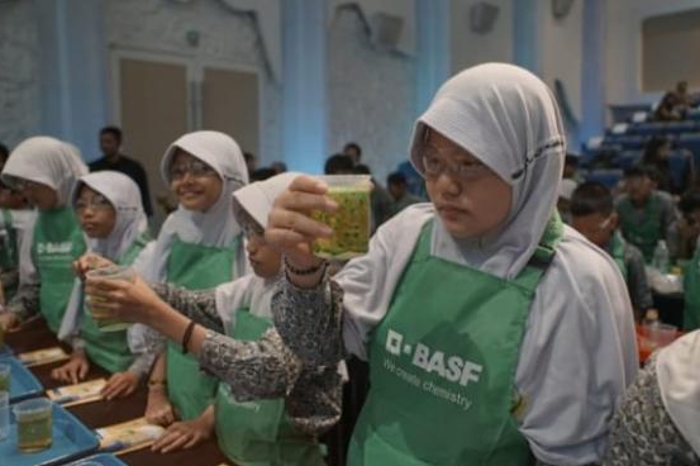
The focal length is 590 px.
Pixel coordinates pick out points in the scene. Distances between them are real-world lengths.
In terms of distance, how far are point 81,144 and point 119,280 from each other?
5853 millimetres

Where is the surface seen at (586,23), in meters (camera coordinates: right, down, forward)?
(6.55, -5.80, 16.14)

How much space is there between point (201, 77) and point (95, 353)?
658 centimetres

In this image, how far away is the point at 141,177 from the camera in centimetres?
644

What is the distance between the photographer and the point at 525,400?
3.69ft

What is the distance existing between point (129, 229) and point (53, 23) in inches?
199

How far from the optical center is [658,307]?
4.01 metres

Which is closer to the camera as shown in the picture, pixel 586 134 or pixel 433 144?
pixel 433 144

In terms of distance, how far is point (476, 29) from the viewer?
12.1 meters

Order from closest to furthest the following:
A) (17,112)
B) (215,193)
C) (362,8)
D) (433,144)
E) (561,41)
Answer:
(433,144), (215,193), (17,112), (362,8), (561,41)

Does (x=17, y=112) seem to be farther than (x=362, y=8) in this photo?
No

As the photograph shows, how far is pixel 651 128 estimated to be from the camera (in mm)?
12144

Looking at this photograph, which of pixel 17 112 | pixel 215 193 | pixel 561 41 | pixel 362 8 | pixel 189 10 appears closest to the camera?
pixel 215 193

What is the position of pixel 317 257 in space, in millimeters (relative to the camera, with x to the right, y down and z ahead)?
(-67, 51, 1231)

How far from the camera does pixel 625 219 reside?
5.48 metres

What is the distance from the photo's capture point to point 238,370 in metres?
1.49

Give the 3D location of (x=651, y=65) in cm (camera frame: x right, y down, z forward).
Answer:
(845, -471, 1630)

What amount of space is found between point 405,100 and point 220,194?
30.7 feet

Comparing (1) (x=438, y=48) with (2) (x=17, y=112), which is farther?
(1) (x=438, y=48)

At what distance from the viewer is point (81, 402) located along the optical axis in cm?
206

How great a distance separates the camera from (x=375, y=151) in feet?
35.7

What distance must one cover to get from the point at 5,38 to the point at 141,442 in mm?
6404

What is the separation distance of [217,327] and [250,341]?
394 mm
